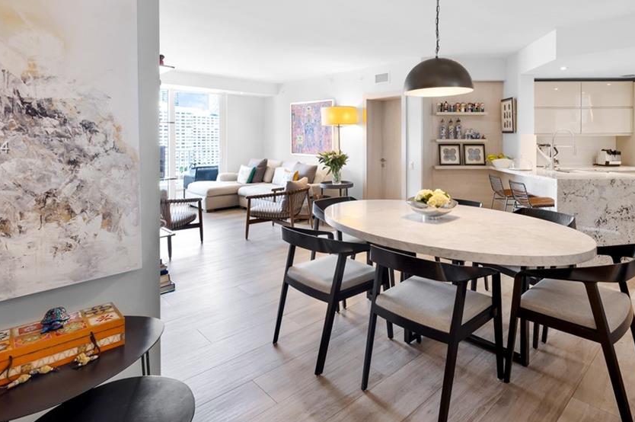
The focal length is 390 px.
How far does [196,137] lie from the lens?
8.18 meters

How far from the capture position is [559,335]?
8.48 ft

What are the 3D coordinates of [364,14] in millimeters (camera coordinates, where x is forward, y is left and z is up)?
(3413, -462, 1872)

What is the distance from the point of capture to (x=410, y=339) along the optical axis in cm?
264

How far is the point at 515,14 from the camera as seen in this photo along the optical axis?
314 centimetres

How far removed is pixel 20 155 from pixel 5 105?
18 cm

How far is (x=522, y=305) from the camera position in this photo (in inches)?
77.3

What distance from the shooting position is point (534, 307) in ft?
6.32

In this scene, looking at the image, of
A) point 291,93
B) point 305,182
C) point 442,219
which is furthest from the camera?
point 291,93

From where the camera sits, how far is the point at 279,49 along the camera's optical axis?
505 cm

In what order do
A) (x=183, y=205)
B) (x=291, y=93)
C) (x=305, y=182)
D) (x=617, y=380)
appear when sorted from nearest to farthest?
1. (x=617, y=380)
2. (x=183, y=205)
3. (x=305, y=182)
4. (x=291, y=93)

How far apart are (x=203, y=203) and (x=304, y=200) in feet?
7.89

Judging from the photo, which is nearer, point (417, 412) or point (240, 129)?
point (417, 412)

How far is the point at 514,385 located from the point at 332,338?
1.13 meters

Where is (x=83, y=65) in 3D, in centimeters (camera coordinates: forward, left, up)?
(161, 89, 59)

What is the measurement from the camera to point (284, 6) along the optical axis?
332 cm

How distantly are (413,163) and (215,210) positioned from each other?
12.3ft

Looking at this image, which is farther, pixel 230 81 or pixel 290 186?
pixel 230 81

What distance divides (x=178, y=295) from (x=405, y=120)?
145 inches

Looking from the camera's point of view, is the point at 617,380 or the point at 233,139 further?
the point at 233,139

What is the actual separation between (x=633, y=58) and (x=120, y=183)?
4.69 m

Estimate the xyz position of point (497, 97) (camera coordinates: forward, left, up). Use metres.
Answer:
(5.04, -2.58, 1.63)

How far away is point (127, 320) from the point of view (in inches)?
67.3
